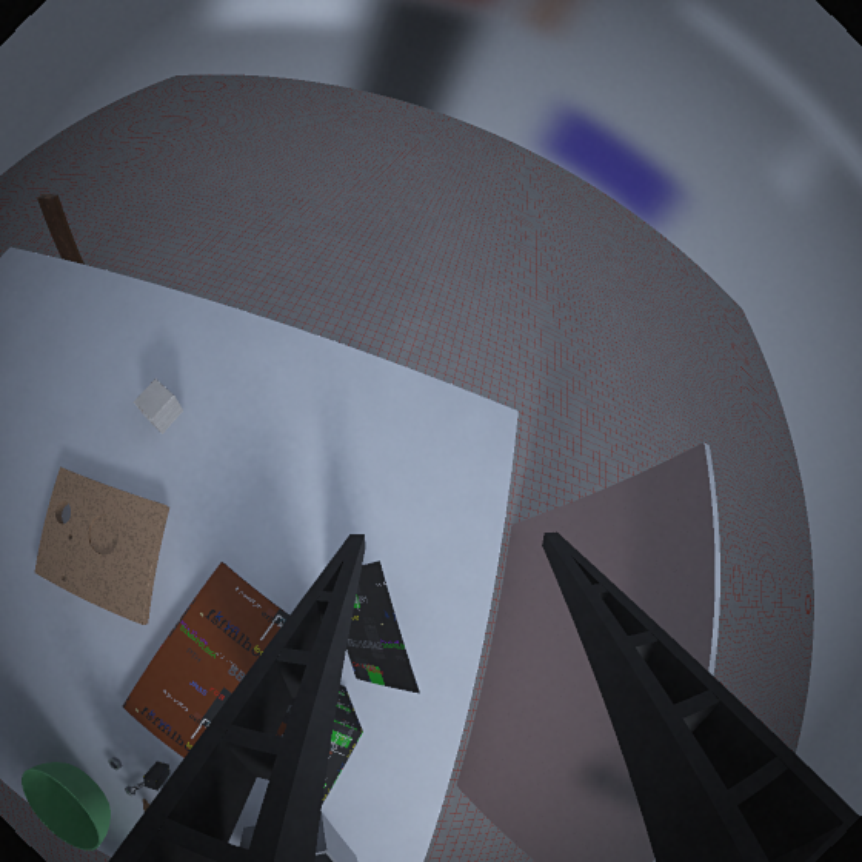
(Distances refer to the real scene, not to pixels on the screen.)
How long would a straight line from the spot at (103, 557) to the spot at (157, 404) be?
0.202 metres
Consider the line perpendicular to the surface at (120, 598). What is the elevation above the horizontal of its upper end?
90°
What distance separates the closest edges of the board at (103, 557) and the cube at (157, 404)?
0.088 metres
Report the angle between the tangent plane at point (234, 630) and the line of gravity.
90°
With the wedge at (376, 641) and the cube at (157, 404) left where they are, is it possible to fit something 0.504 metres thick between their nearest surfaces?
no
